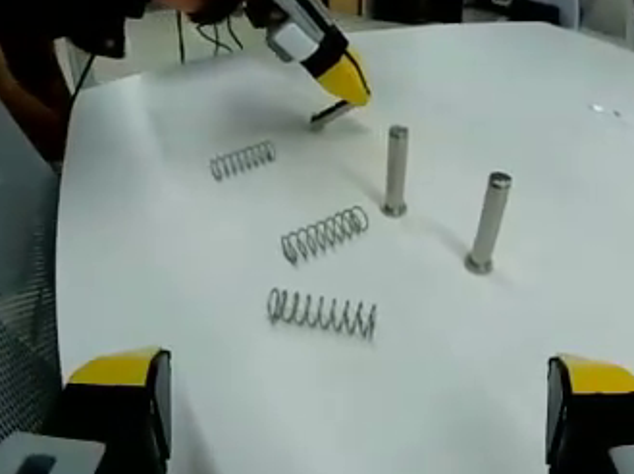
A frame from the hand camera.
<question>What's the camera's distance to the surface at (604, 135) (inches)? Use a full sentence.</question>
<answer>The range from the camera to the surface at (604, 135) is 14 inches.</answer>
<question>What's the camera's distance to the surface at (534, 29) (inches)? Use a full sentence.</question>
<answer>The range from the camera to the surface at (534, 29) is 32 inches.</answer>
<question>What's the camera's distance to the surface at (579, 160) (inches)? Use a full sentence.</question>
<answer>The range from the camera to the surface at (579, 160) is 12 inches.</answer>
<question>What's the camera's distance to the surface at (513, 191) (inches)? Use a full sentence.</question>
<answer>The range from the camera to the surface at (513, 191) is 11 inches.</answer>
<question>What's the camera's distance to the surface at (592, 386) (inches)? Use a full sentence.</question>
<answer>The range from the camera to the surface at (592, 386) is 3 inches.</answer>
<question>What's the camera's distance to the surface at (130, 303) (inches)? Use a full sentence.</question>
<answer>The range from the camera to the surface at (130, 303) is 8 inches.</answer>
